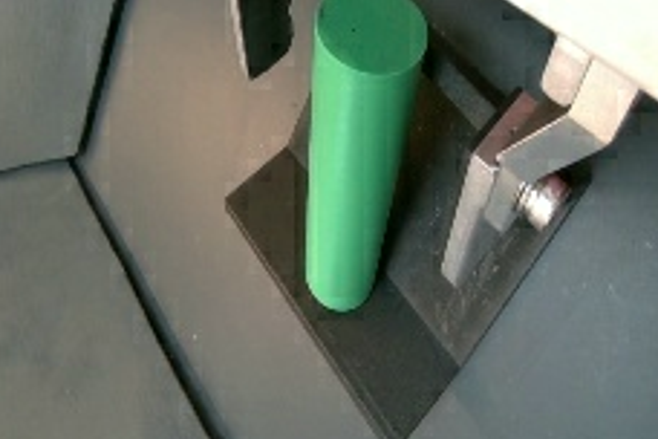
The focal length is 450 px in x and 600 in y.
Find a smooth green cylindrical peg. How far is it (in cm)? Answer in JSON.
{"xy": [370, 38], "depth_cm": 12.5}
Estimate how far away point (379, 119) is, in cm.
12.9
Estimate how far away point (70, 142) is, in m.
0.357
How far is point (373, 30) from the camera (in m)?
0.127
